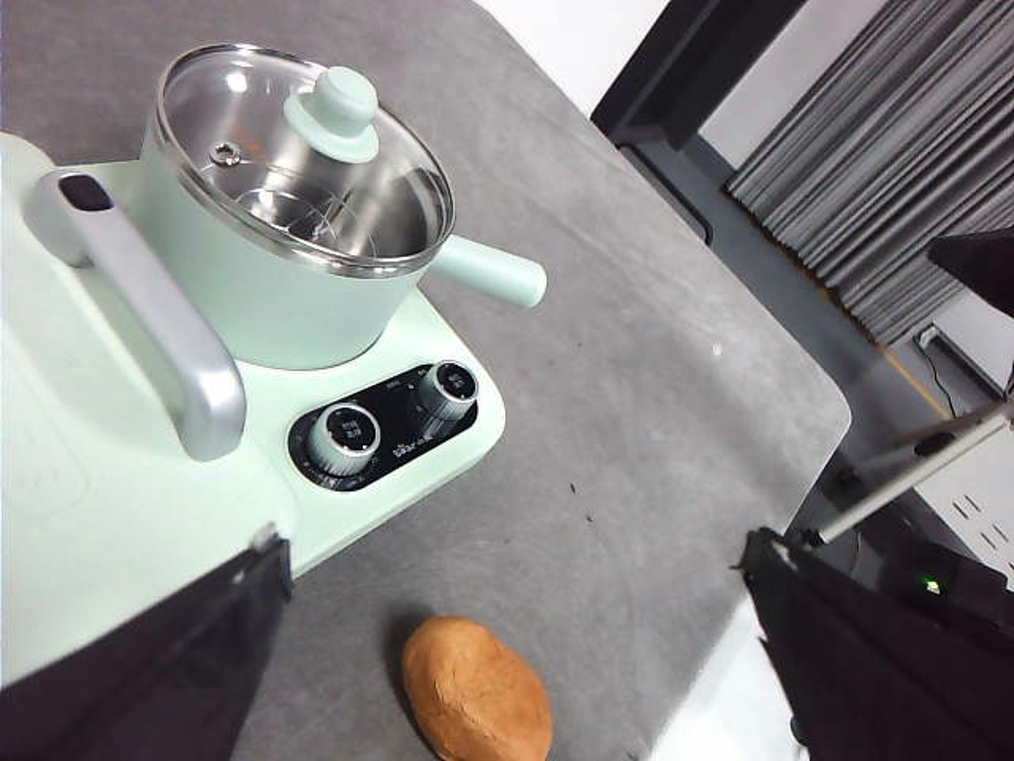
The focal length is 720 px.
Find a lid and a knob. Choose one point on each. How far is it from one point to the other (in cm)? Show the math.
Lid: at (282, 141), depth ≈ 35.9 cm
Knob: at (343, 443), depth ≈ 36.6 cm
Gap in the image plane ≈ 15.3 cm
Depth gap = 36.6 − 35.9 = 0.7 cm
Distance = √(gap in the image plane² + depth gap²) = √(15.3² + 0.7²) = 15.3 cm
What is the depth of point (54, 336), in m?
0.30
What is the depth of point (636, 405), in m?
0.66
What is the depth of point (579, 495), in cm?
54.6
